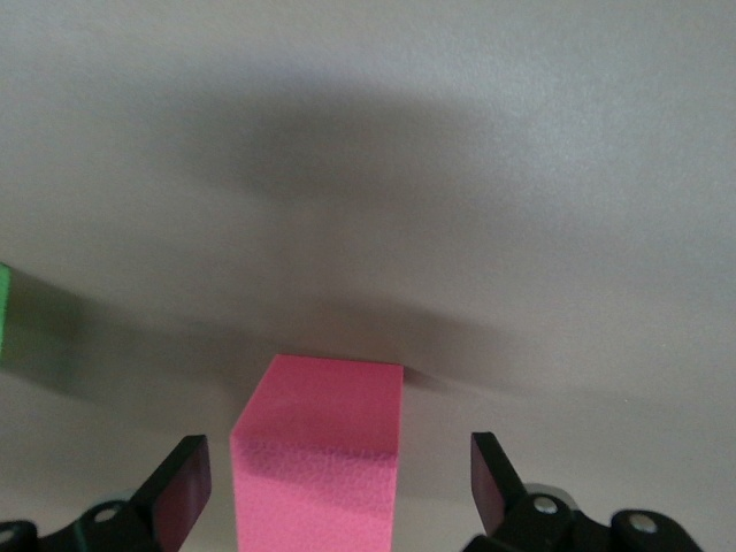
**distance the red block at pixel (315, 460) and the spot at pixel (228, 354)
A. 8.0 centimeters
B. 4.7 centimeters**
A. 8.0 centimeters

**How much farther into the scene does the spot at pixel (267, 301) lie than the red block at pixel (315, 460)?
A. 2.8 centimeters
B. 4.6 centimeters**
B. 4.6 centimeters

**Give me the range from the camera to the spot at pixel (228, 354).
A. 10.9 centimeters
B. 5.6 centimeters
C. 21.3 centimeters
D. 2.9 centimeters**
C. 21.3 centimeters

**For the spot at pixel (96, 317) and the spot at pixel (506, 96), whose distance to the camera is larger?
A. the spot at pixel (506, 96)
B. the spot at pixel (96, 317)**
B. the spot at pixel (96, 317)

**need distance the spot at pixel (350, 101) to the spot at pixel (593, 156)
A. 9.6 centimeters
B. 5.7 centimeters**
A. 9.6 centimeters

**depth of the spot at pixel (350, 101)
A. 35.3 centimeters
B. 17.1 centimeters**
B. 17.1 centimeters

